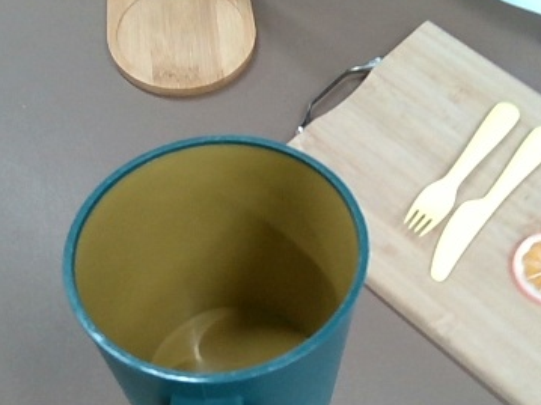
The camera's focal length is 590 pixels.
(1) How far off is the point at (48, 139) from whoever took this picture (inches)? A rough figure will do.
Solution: 20 in.
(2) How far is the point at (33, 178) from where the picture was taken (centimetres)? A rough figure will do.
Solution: 48 cm.
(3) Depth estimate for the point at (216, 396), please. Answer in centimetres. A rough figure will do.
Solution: 14 cm.
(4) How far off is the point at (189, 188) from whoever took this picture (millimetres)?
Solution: 190 mm.
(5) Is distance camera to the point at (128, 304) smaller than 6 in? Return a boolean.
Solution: False
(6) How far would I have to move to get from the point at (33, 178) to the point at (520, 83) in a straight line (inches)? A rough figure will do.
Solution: 17 in.
